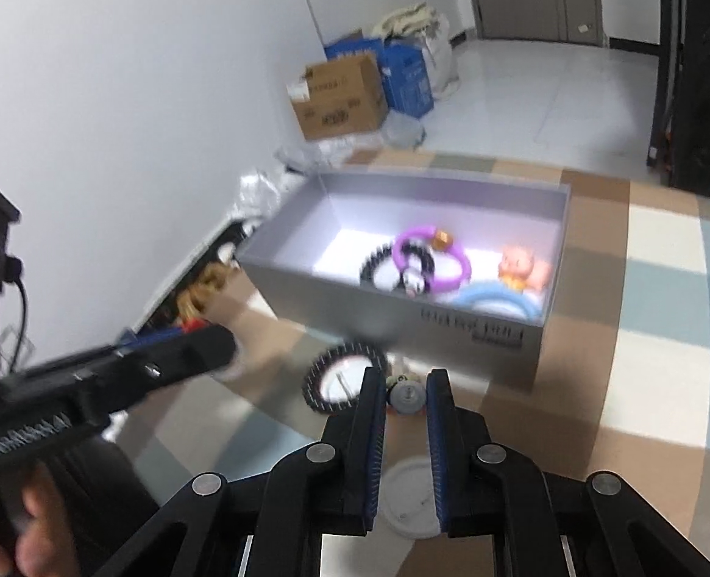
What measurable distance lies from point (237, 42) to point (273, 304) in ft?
3.421

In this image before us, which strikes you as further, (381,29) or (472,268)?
(381,29)

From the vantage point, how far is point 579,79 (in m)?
1.290

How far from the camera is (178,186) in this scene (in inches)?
36.93

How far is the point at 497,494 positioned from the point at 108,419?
0.357 feet

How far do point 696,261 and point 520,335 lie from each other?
17.1 cm

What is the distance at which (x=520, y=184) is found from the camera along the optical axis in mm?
194

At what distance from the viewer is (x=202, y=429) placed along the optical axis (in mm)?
223

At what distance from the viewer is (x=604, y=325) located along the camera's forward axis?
0.596 ft

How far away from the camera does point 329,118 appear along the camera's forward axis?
3.563 feet

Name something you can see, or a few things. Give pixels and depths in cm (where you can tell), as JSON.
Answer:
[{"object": "light blue ring", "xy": [497, 293]}, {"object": "grey open box", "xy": [409, 310], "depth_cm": 17.1}, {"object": "white round disc", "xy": [406, 499], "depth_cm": 15.9}, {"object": "black beaded bracelet", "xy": [376, 261]}, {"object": "purple ring", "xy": [433, 255]}, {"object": "checked tablecloth", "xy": [701, 346], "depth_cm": 14.4}]

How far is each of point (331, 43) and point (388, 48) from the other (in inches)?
8.84

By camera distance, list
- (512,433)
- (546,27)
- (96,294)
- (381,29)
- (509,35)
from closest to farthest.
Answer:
(512,433) → (96,294) → (381,29) → (546,27) → (509,35)

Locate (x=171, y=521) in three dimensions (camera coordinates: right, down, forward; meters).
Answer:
(-0.037, 0.044, 0.056)

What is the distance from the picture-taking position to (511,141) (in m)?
1.075

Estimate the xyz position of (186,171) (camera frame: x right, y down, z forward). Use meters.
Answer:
(-0.482, -0.321, 0.946)

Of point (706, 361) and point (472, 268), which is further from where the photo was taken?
point (472, 268)

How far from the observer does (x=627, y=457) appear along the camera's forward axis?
5.16 inches
